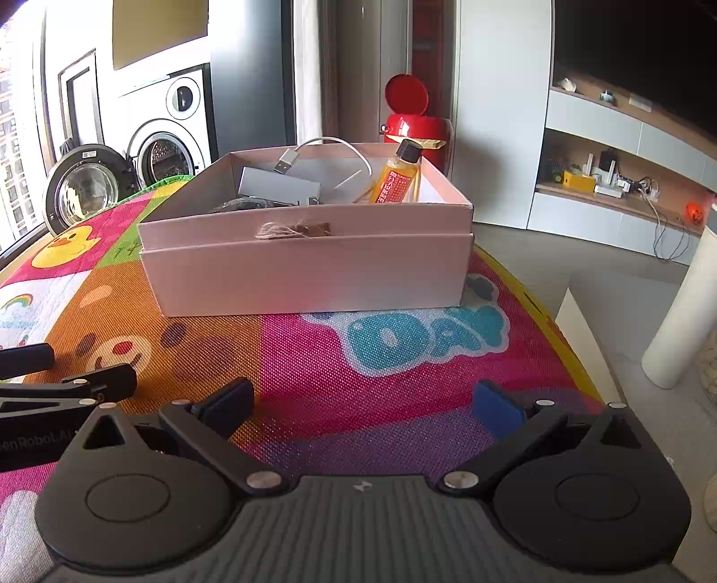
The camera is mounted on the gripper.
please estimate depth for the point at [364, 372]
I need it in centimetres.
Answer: Approximately 16.7 centimetres
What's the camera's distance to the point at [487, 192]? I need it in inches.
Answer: Approximately 60.1 inches
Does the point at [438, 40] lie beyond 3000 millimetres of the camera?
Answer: No
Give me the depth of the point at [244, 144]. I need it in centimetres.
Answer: Approximately 114.7 centimetres
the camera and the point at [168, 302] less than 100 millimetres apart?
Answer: No
